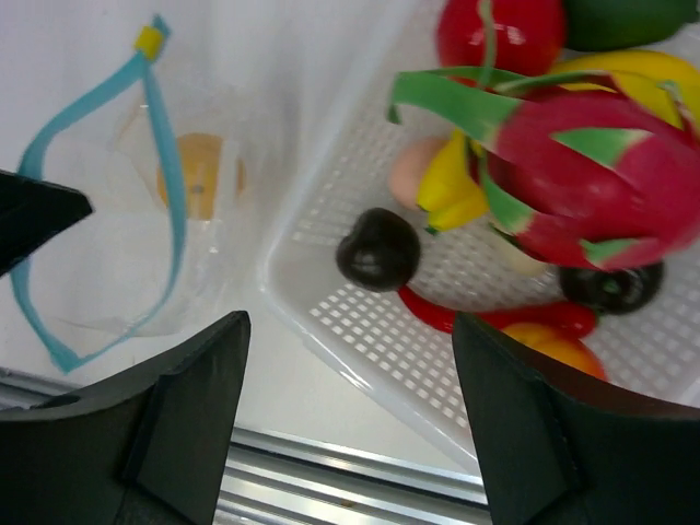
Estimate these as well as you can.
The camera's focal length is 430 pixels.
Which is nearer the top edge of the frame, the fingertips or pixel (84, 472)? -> the fingertips
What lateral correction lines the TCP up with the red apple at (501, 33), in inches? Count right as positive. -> +3.4
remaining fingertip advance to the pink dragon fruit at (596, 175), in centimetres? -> 7.2
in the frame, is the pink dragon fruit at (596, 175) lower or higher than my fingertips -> higher
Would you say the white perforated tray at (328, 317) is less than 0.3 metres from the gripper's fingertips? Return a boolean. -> true
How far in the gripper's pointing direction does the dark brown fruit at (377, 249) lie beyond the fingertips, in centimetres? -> 12.9
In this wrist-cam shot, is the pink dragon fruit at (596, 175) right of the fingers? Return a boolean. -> true
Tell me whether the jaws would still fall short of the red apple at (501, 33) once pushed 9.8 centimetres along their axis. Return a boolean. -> true
